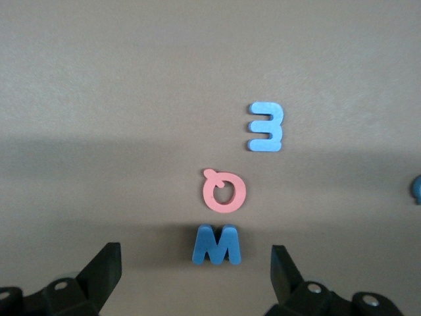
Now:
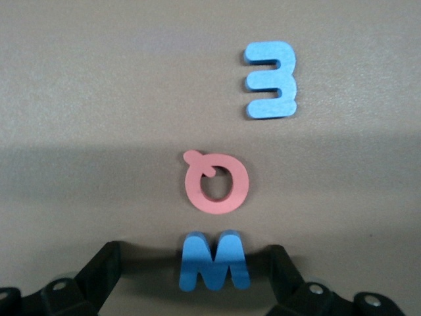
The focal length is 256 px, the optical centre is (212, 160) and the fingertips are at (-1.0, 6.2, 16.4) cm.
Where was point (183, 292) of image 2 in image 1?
[193, 265]
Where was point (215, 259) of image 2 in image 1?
[218, 243]
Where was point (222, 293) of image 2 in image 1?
[220, 266]
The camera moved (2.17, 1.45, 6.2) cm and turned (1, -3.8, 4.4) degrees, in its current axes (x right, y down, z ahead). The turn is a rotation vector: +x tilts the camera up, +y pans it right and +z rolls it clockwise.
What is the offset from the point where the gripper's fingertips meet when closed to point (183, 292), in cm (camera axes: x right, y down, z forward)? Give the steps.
In image 1: (193, 265)
Lens distortion: small
Without the rotation = (193, 265) rotated by (-1, 3.8, -4.4) degrees = (218, 271)
Shift in x = 218 - 183 = 35 px
Pixels from centre = 218 - 212 = 6 px
Depth = (focal length · move right - pixels from centre · move ahead) / shift = (256 · 2.17 - 6 · 6.2) / 35 = (555.52 - 37.2) / 35 = 518.32 / 35 = 14.8 cm
Right of the camera = (x - centre x) · depth / focal length = (183 - 212) · 14.8 / 256 = -1.7 cm
Down from the camera = (y - centre y) · depth / focal length = (292 - 160) · 14.8 / 256 = 7.6 cm
Offset = (right, down, depth) - fingertips = (-1.7, 7.6, 14.8) - (-1.0, 6.2, 16.4) = (-0.7, 1.4, -1.6) cm
Between the fingers? maybe
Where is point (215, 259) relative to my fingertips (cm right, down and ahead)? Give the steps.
In image 1: (218, 243)
Lens distortion: small
Without the rotation = (218, 243) rotated by (-1, 3.8, -4.4) degrees = (242, 247)
Shift in x = 242 - 215 = 27 px
Pixels from centre = 242 - 212 = 30 px
Depth = (focal length · move right - pixels from centre · move ahead) / shift = (256 · 2.17 - 30 · 6.2) / 27 = (555.52 - 186) / 27 = 369.52 / 27 = 13.7 cm
Right of the camera = (x - centre x) · depth / focal length = (215 - 212) · 13.7 / 256 = 0.2 cm
Down from the camera = (y - centre y) · depth / focal length = (259 - 160) · 13.7 / 256 = 5.3 cm
Offset = (right, down, depth) - fingertips = (0.2, 5.3, 13.7) - (-1.0, 6.2, 16.4) = (1.2, -0.9, -2.7) cm
Between the fingers? maybe
